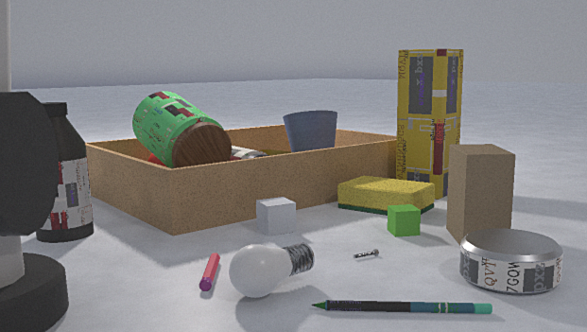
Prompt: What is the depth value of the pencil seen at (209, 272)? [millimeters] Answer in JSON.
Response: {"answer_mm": 503}

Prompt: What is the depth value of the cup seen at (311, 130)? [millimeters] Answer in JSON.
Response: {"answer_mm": 894}

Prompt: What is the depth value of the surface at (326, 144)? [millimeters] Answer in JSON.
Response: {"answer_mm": 903}

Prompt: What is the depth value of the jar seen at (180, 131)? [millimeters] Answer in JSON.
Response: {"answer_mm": 720}

